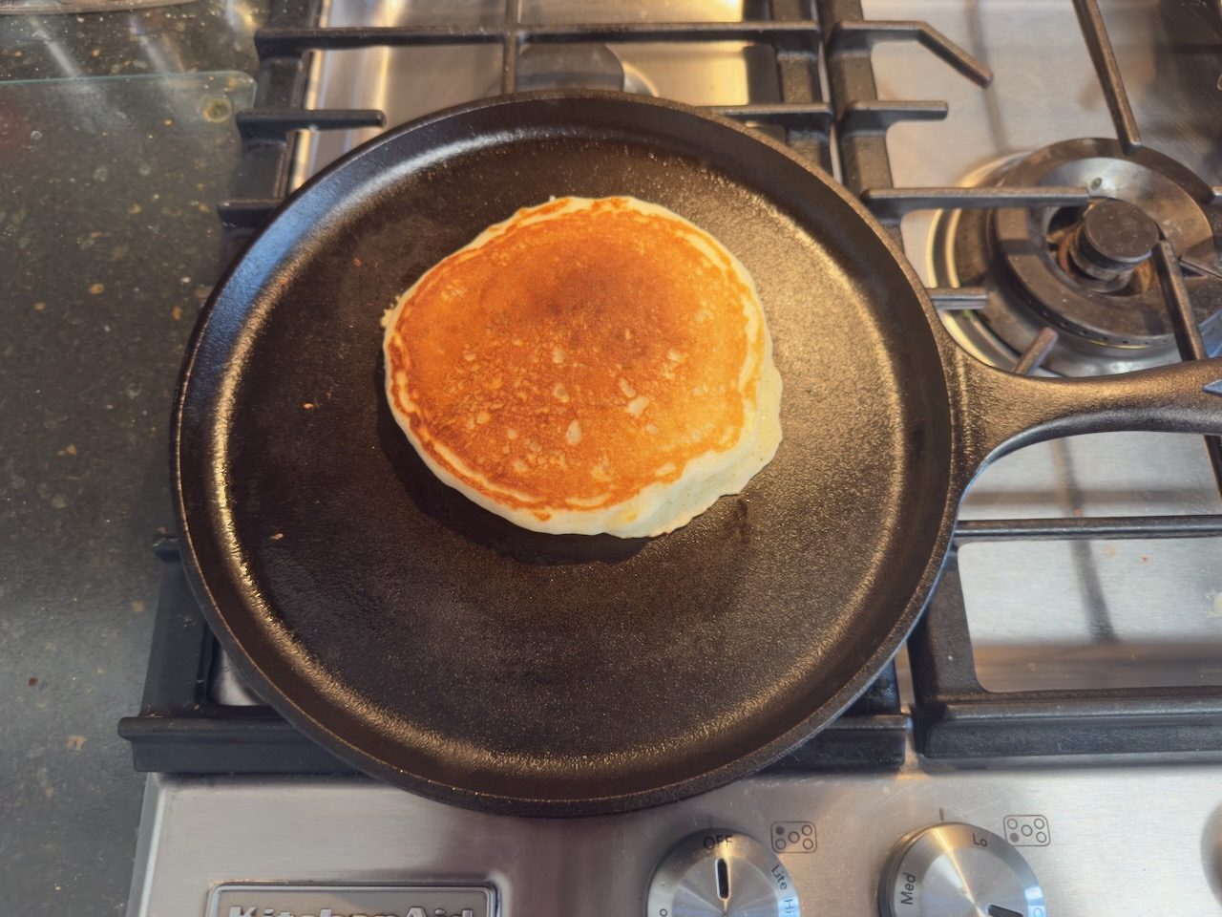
- Width of the pancake @ <588, 370> please. Measure in m. Leave out the unit.
= 0.138
- What's the camera's distance to the pancake @ <588, 370>, in m? Leave out the unit.
= 0.333
- Is the burner cap @ <1112, 240> small enough across to fit a 0.015 m opening? True or false?
= False
